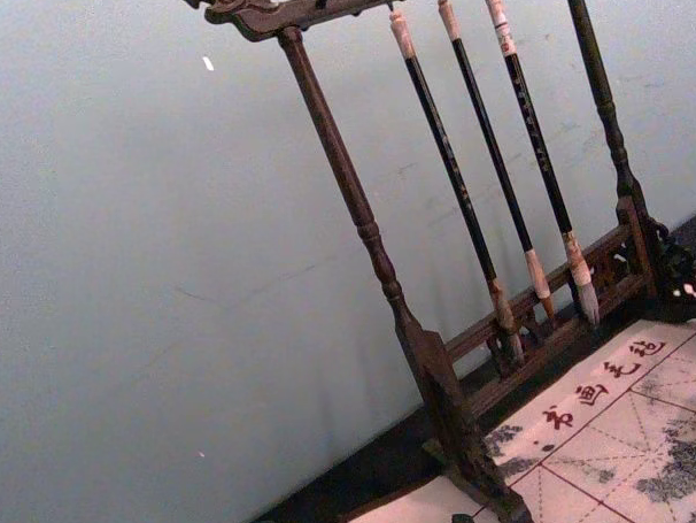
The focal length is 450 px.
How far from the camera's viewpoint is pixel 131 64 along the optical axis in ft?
1.04

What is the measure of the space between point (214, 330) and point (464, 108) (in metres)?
0.29

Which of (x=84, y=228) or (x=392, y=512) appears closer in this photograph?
(x=392, y=512)

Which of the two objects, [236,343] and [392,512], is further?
[236,343]

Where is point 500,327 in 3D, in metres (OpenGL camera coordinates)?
(0.098, -0.042, -0.290)

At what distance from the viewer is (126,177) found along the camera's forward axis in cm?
33.0

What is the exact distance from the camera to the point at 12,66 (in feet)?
0.96

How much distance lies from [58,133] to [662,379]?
0.43 m

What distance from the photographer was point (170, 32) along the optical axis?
32.0cm

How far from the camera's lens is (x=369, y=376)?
0.43m

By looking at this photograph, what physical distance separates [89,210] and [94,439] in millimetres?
181

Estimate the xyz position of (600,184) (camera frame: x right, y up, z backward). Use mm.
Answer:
(272, 83, -481)

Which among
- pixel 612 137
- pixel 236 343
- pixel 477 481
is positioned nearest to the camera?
pixel 477 481

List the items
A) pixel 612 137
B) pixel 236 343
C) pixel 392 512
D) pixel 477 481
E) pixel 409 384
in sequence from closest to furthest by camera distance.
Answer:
pixel 477 481
pixel 392 512
pixel 612 137
pixel 236 343
pixel 409 384

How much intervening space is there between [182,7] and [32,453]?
0.35m

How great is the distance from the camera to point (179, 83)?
12.94 inches

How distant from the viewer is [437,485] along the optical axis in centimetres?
28.6

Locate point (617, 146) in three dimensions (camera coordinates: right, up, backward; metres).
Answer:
(0.195, 0.083, -0.321)

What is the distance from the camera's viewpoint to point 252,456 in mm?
406

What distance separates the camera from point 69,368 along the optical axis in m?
0.34

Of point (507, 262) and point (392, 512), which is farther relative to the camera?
point (507, 262)

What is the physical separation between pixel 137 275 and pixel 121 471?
6.51 inches
